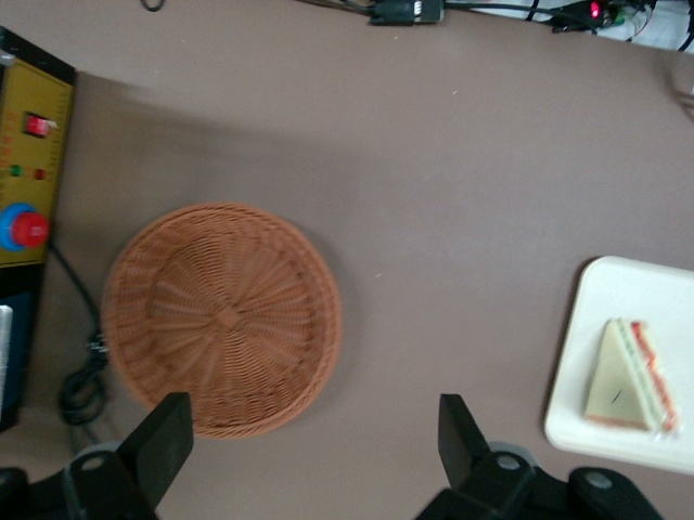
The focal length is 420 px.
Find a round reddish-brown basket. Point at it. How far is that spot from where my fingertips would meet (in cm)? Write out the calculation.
Where the fingertips would meet: at (318, 400), depth ≈ 16.3 cm
Round reddish-brown basket: at (222, 313), depth ≈ 54.9 cm
Forward = object depth - fingertip depth = 54.9 - 16.3 = 38.6 cm
Right of the fingertips ≈ -15.4 cm
Down from the fingertips ≈ 1.0 cm
Total distance = sqrt(forward^2 + right^2 + down^2) = sqrt(38.6^2 + (-15.4)^2 + 1.0^2) = 41.6 cm
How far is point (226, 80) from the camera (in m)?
0.540
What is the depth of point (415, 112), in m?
0.540
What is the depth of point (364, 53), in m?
0.535
